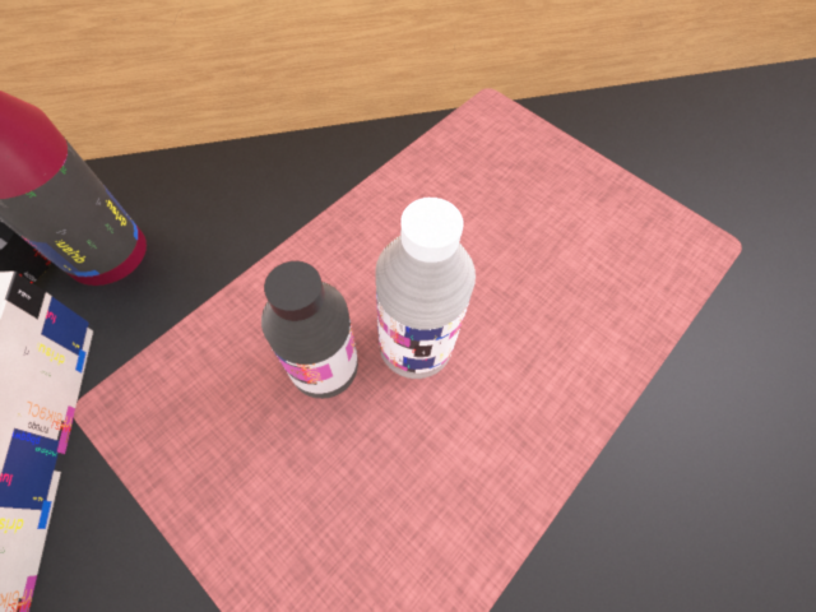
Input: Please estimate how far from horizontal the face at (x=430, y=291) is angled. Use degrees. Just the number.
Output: 63
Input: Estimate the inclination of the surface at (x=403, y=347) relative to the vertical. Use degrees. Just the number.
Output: 0
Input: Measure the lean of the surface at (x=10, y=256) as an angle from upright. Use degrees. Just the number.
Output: 0
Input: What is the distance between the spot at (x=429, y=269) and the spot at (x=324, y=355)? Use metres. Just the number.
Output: 0.08
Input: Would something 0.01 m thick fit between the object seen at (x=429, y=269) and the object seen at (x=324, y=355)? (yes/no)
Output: Yes
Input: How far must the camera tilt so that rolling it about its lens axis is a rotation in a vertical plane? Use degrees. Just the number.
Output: 63
